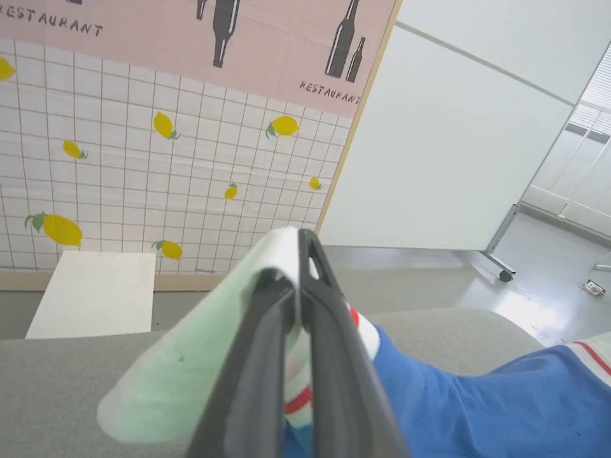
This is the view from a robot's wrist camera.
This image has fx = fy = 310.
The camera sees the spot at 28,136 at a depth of 60 centimetres.
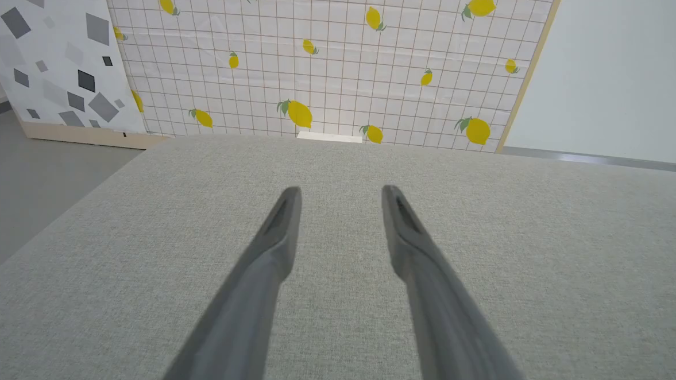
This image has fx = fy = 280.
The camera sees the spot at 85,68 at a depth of 87 centimetres.
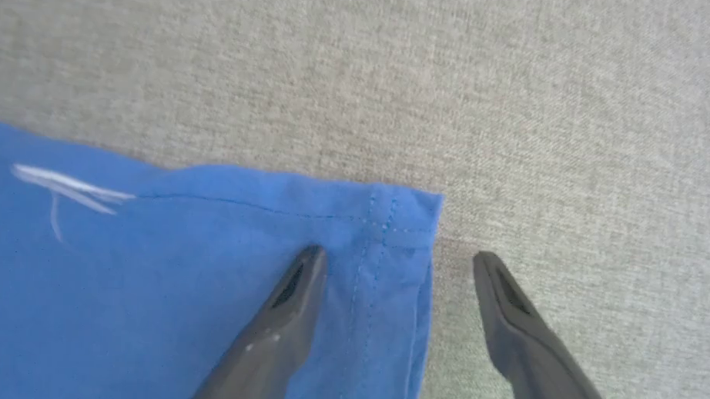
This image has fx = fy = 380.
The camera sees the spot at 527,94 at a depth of 11 centimetres.
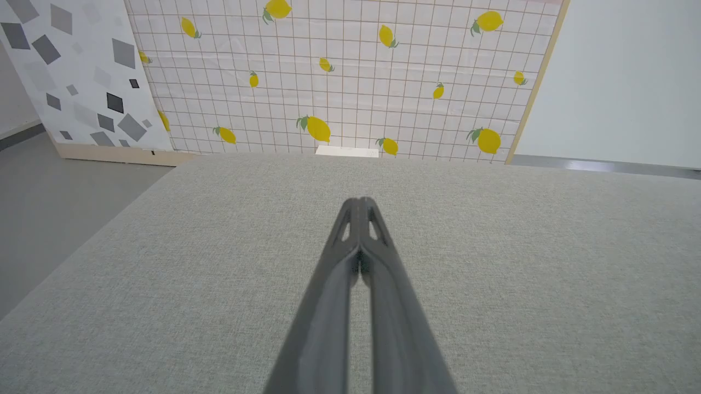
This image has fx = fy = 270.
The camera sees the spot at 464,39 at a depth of 76 centimetres.
